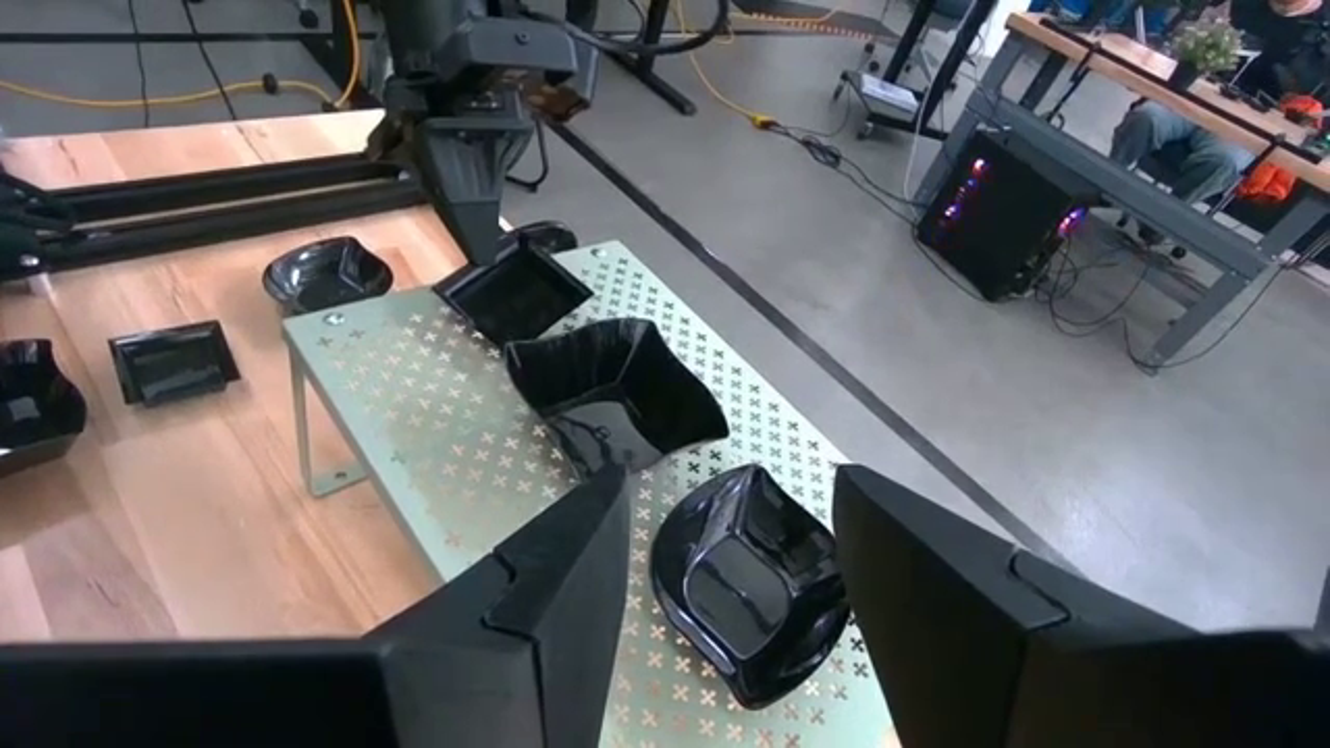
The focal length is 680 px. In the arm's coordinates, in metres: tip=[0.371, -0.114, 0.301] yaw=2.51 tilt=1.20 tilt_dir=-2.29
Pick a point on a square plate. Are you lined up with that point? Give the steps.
Square plate: pixel (516, 294)
Where the gripper would land if it went straight down: below the picture
Gap right in the picture ≈ -0.070 m
Gap up in the picture ≈ 0.239 m
Picture right, in the arm's axes = (cos(yaw), sin(yaw)) = (cos(2.51), sin(2.51)) = (-0.807, 0.590)
Picture up, in the arm's axes = (-sin(yaw), cos(yaw)) = (-0.590, -0.807)
Move = gap right * picture right + gap up * picture up = -0.070 * (-0.807, 0.590) + 0.239 * (-0.590, -0.807) = (-0.085, -0.234) m
Goal = tip + move = (0.371, -0.114) + (-0.085, -0.234) = (0.286, -0.348) m
Distance to move = sqrt((-0.085)^2 + (-0.234)^2) = 0.249 m
Lined up (within 0.02 m)? 0.249 >= 0.02, so no
